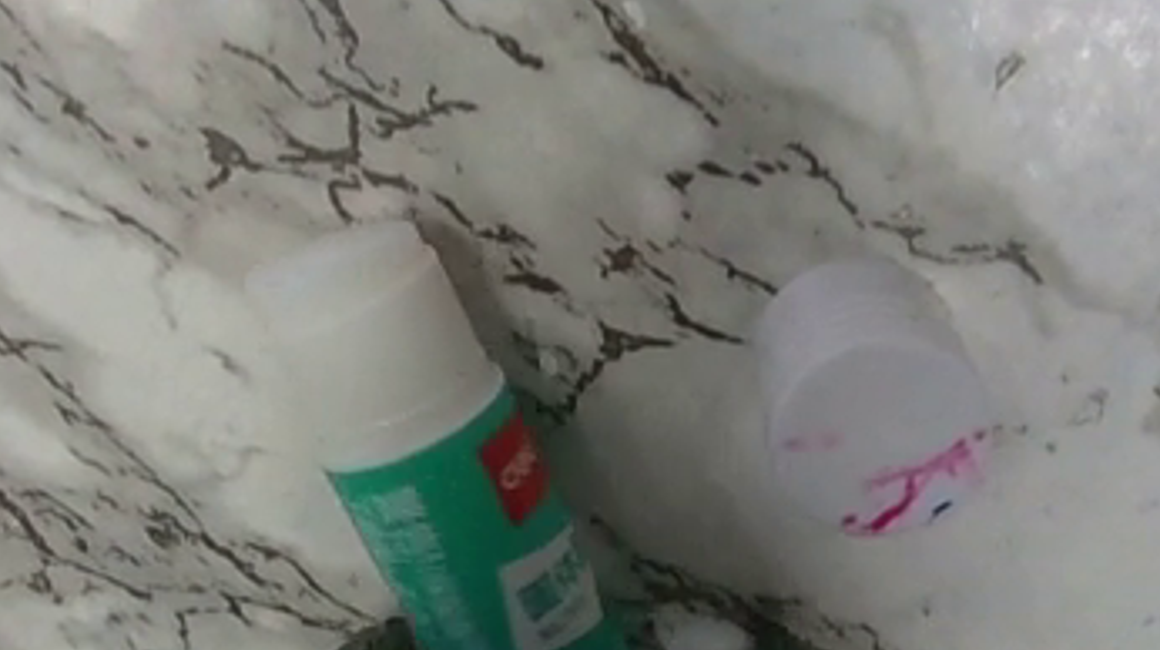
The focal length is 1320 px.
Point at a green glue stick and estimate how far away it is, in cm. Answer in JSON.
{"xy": [424, 443], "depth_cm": 12.1}
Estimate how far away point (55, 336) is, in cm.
13.5
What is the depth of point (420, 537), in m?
0.125
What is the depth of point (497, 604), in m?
0.128
